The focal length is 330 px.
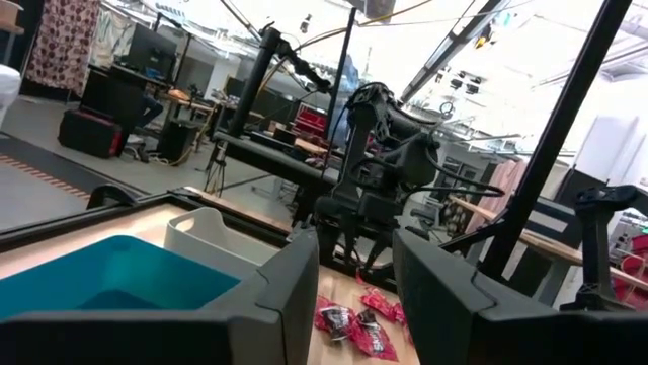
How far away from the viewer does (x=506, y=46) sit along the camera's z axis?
387.4 centimetres

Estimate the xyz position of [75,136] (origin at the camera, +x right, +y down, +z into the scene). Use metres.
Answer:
(-2.764, -0.544, 3.570)

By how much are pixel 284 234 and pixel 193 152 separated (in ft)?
15.259

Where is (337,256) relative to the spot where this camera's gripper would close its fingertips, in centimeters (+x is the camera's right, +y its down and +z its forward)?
(1.6, 14.7, 67.2)

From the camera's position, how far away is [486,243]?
2.442ft

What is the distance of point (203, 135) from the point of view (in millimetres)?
4934

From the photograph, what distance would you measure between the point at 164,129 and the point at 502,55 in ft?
14.712

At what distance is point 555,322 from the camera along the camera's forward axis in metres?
0.041

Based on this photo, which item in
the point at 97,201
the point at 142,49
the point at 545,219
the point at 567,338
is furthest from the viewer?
the point at 142,49

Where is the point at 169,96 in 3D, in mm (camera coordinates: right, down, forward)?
(-2030, -1149, 4214)

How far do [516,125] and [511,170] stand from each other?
79.6cm

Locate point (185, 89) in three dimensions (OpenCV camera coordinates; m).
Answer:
(-1.994, -1.358, 4.619)

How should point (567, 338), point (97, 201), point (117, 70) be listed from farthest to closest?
point (117, 70)
point (97, 201)
point (567, 338)

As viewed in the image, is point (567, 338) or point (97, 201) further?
point (97, 201)

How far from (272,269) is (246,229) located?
0.687m

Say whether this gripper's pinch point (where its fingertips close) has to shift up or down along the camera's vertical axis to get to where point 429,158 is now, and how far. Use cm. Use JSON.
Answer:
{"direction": "up", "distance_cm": 5.8}

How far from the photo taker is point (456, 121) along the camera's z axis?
460.3 cm

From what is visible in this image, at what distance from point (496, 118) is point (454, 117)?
1.805 feet

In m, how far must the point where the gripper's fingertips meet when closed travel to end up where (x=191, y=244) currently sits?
0.377

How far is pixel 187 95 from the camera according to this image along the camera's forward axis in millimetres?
4475

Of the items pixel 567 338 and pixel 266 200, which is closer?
pixel 567 338

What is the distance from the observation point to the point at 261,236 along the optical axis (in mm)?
734

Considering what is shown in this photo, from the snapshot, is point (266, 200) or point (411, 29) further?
point (266, 200)

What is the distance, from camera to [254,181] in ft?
16.721

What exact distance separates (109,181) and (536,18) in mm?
4548

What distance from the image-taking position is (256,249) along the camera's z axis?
1.843ft

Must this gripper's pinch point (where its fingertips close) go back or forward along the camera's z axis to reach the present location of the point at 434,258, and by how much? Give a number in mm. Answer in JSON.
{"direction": "back", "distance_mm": 27}
